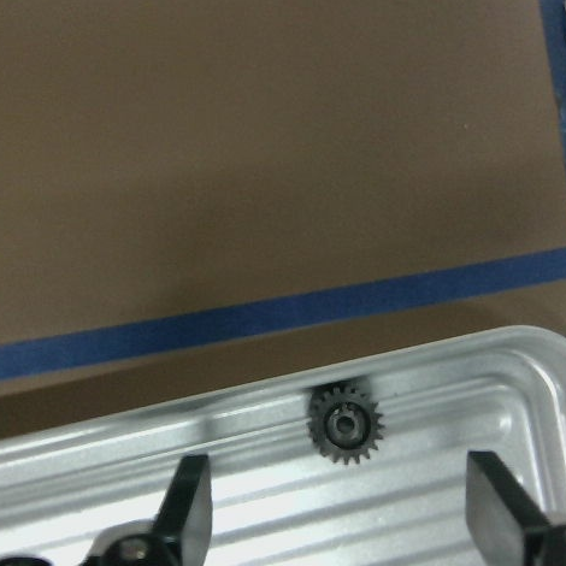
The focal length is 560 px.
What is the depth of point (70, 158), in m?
0.162
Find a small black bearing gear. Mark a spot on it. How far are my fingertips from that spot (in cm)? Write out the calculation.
Where the fingertips would meet: at (336, 478), depth ≈ 16.0 cm
Small black bearing gear: at (345, 424), depth ≈ 15.8 cm
Forward = object depth - fingertip depth = 15.8 - 16.0 = -0.2 cm
Right of the fingertips ≈ 0.2 cm
Down from the fingertips ≈ -1.6 cm
Distance = √(forward² + right² + down²) = √((-0.2)² + 0.2² + (-1.6)²) = 1.6 cm
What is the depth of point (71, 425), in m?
0.154
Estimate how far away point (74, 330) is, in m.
0.162
